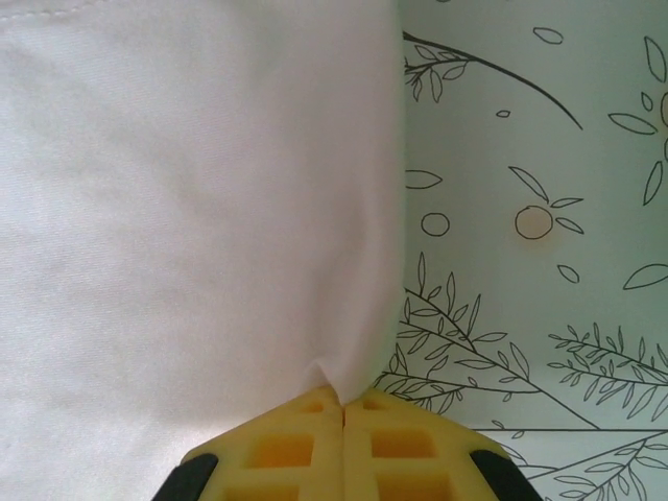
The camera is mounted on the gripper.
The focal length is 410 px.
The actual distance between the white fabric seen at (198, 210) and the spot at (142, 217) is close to 0.5 inches.
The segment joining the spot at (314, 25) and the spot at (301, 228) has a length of 1.8 inches.
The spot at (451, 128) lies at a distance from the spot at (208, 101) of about 2.2 inches.
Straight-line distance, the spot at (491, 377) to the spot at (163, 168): 3.6 inches.
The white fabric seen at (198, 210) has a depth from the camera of 3.7 inches.
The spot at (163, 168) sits 3.7 inches from the camera.
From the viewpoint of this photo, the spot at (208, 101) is 3.7 inches away.
